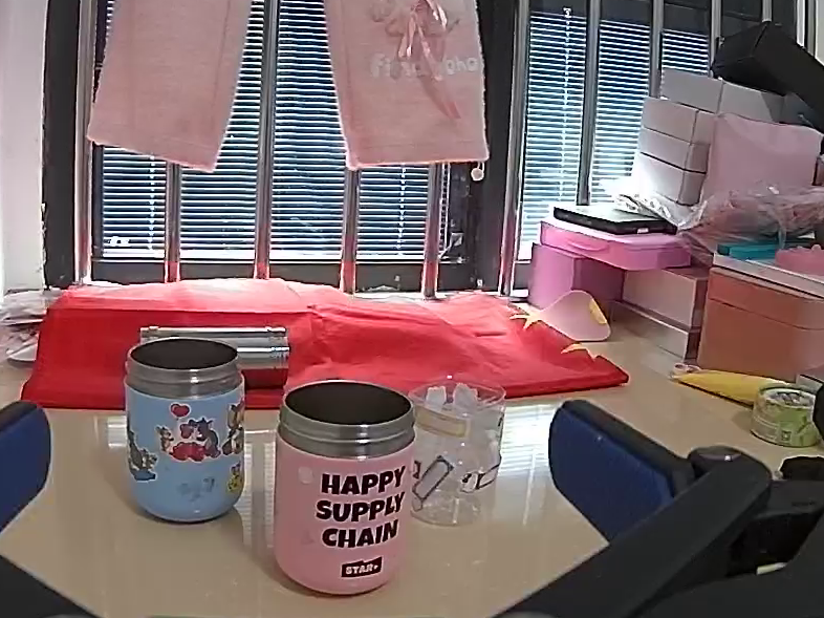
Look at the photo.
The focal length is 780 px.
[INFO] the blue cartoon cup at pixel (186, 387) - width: 77 mm.
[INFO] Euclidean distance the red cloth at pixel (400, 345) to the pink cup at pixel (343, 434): 504 mm.
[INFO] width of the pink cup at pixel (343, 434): 76 mm.
